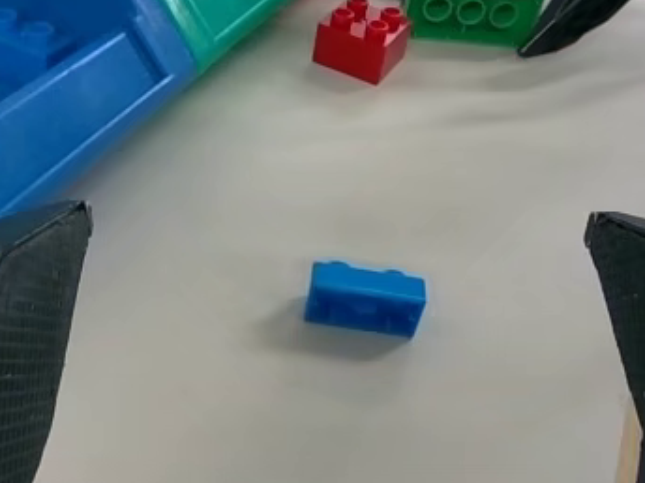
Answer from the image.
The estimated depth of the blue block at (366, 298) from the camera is 20.8 centimetres.
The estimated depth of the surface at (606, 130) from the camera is 32.4 centimetres.
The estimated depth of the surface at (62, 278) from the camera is 8.9 centimetres.
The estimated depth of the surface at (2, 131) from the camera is 18.6 centimetres.
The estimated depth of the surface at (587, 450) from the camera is 20.8 centimetres.
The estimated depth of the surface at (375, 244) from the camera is 25.1 centimetres.
